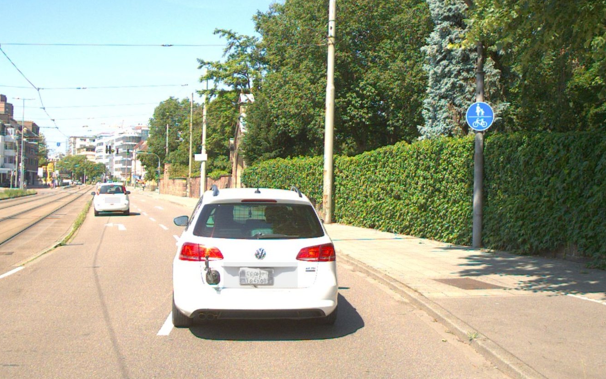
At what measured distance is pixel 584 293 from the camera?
924cm

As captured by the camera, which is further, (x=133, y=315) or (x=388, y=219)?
(x=388, y=219)

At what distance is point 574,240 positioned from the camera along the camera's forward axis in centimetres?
1357

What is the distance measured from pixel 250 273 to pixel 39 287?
5297 millimetres

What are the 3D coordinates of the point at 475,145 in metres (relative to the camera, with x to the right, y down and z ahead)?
(3.89, -0.95, 16.62)

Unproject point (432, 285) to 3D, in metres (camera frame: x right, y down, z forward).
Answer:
(1.79, 1.26, 10.23)

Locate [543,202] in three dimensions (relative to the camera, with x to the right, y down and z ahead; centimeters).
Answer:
(475, 24, 1466)

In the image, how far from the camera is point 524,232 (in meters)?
14.7

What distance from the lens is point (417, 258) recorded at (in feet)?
43.9

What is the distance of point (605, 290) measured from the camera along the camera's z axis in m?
9.56

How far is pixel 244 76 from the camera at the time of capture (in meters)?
48.5

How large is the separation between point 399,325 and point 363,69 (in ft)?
122

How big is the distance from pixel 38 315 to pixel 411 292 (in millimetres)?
4803

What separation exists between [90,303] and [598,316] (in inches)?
232

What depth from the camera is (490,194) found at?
1651cm

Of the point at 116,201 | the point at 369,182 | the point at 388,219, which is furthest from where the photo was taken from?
the point at 116,201

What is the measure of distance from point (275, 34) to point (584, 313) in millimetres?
34546

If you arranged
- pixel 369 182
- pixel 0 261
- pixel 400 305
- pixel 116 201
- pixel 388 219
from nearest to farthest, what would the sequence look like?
pixel 400 305 → pixel 0 261 → pixel 388 219 → pixel 369 182 → pixel 116 201

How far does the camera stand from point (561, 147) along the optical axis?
45.4ft

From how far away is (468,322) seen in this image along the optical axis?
25.5 feet

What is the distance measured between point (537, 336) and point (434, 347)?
0.96 meters

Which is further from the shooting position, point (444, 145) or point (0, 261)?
point (444, 145)

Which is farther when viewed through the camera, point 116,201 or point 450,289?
point 116,201
